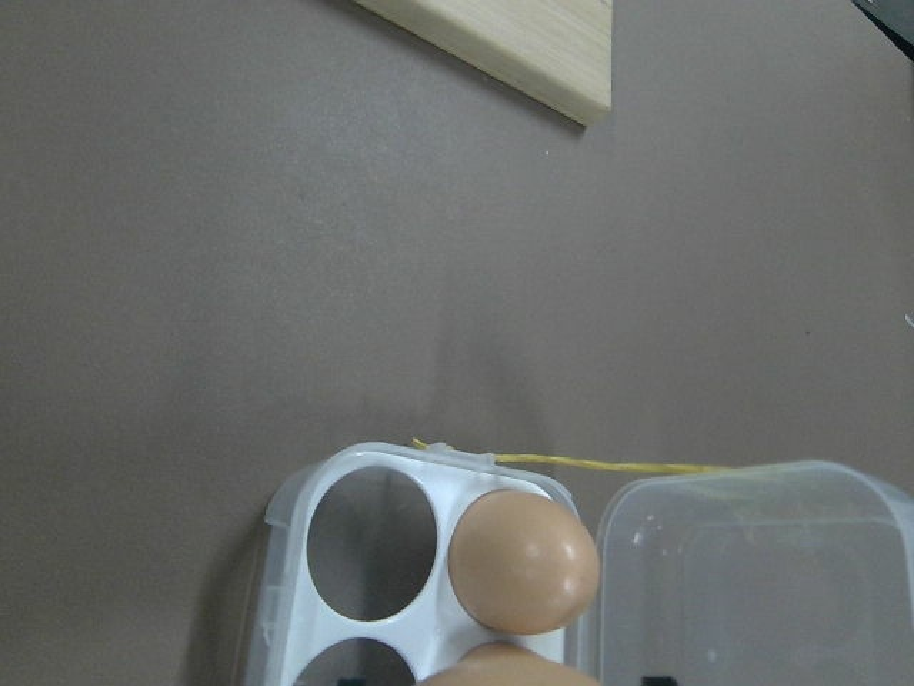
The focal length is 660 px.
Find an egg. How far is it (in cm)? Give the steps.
Location: (521, 558)
Endpoints: (449, 562), (597, 562)
Size in pixels = 597 - 449 = 148 px
Actual size ~ 4.4 cm
Distance from the camera = focal length * actual size / size in pixels = 660 * 4.4 / 148 = 19.6 cm
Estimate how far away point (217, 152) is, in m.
0.225
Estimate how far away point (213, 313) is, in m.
0.212
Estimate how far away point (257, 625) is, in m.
0.196
